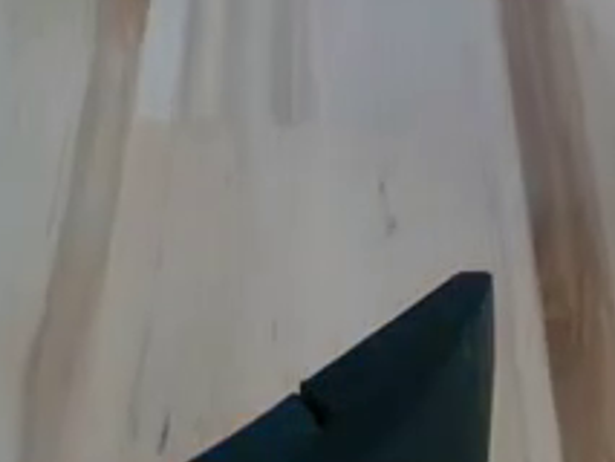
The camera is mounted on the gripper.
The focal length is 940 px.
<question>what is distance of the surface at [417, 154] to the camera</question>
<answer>~22.1 cm.</answer>
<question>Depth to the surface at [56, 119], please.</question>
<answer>~23.2 cm.</answer>
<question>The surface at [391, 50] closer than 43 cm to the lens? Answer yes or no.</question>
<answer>Yes.</answer>
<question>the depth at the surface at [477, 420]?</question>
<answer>~9.1 cm.</answer>
